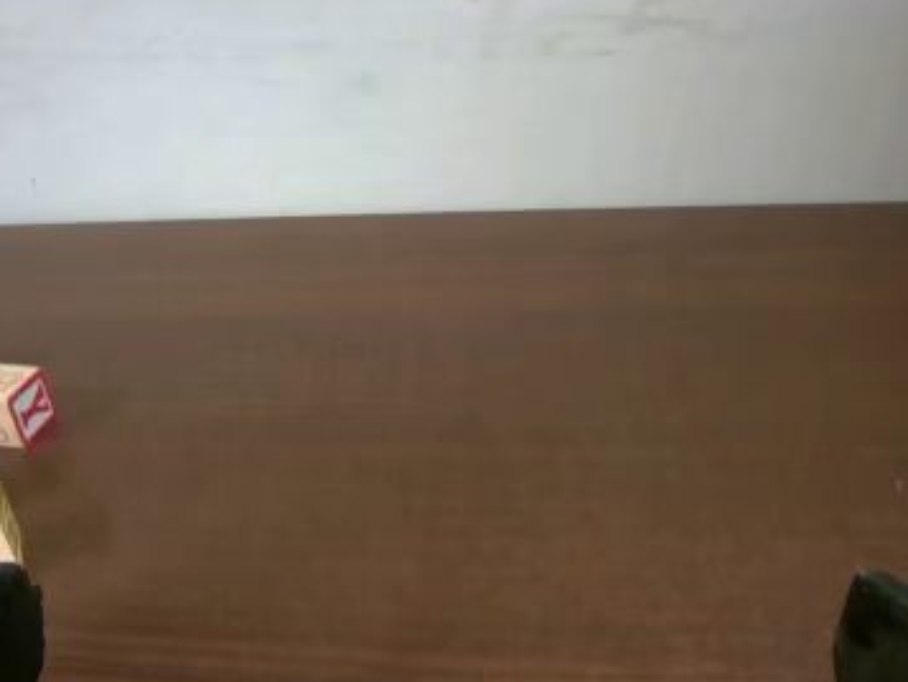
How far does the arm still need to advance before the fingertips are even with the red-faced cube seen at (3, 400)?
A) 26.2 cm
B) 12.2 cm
A
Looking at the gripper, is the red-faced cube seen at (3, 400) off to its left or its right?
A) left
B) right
A
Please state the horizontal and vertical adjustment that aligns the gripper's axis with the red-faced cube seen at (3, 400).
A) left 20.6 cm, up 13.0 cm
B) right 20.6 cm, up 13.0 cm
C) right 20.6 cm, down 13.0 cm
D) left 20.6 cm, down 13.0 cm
D
